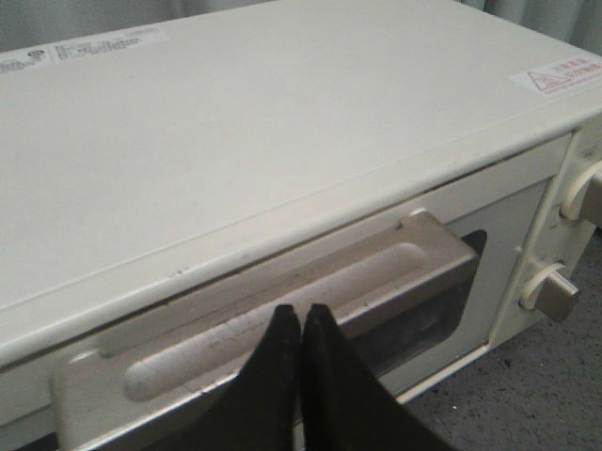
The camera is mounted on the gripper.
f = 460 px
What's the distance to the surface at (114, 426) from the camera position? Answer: approx. 11.0 centimetres
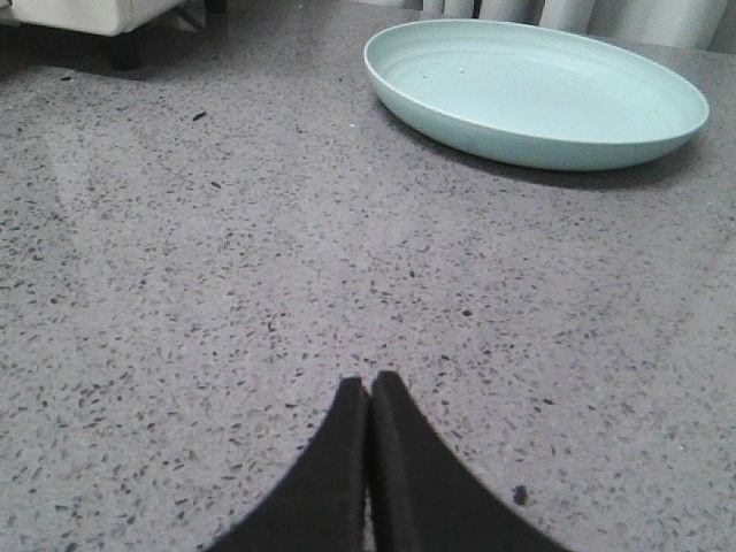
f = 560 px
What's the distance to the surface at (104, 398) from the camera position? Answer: approx. 16.0 centimetres
